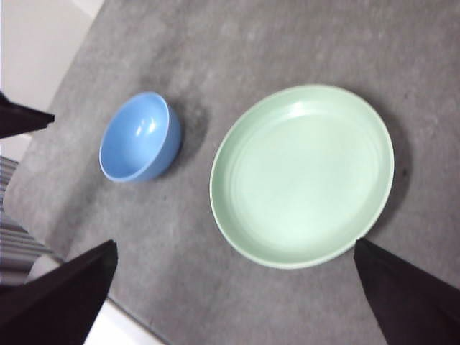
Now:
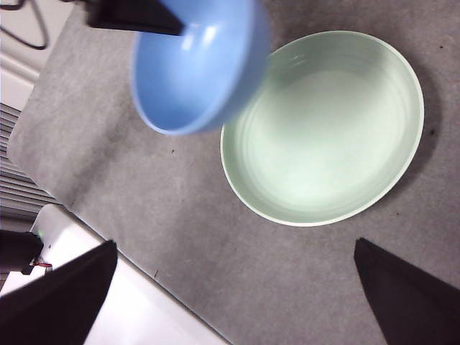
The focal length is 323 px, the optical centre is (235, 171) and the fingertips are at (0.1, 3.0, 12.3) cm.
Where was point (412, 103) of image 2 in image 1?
[383, 148]
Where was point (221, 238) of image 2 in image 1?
[214, 282]
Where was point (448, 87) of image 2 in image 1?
[415, 131]
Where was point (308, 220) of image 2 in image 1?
[297, 260]
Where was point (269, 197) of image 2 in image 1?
[259, 240]
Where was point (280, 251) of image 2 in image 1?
[272, 293]
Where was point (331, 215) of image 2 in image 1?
[319, 254]
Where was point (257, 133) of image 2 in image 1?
[245, 178]
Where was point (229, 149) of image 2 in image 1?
[218, 195]
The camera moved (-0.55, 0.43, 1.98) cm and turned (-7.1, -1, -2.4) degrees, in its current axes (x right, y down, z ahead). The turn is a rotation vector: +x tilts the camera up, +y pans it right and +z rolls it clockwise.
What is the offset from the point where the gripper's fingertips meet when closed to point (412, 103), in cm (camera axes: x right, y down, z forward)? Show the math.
Same point in image 1: (383, 148)
Lens distortion: small
Without the rotation = (383, 148) rotated by (7.1, 1, 2.4) degrees = (394, 113)
Parallax in x = 394 - 412 = -18 px
Pixels from centre = 394 - 235 = 159 px
Depth = (focal length * move right - pixels from centre * move ahead) / parallax = (323 * (-0.55) - 159 * 1.98) / (-18) = (-177.65 - 314.82) / (-18) = -492.47 / (-18) = 27.4 cm
Right of the camera ~ 14.8 cm
Down from the camera ~ -5.7 cm
Offset = (right, down, depth) - fingertips = (14.8, -5.7, 27.4) - (0.1, 3.0, 12.3) = (14.7, -8.7, 15.1) cm
Between the fingers? no
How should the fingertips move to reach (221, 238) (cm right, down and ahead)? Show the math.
Same point in image 1: (214, 282)
Lens distortion: small
Without the rotation = (214, 282) rotated by (7.1, 1, 2.4) degrees = (217, 238)
Parallax in x = 217 - 221 = -4 px, too small to triangulate
Depth ~ 36.0 cm
Right of the camera = (x - centre x) * depth / focal length = (221 - 235) * 36.0 / 323 = -1.6 cm
Down from the camera = (y - centre y) * depth / focal length = (238 - 171) * 36.0 / 323 = 7.5 cm
Offset = (right, down, depth) - fingertips = (-1.6, 7.5, 36.0) - (0.1, 3.0, 12.3) = (-1.7, 4.5, 23.7) cm
Between the fingers? no
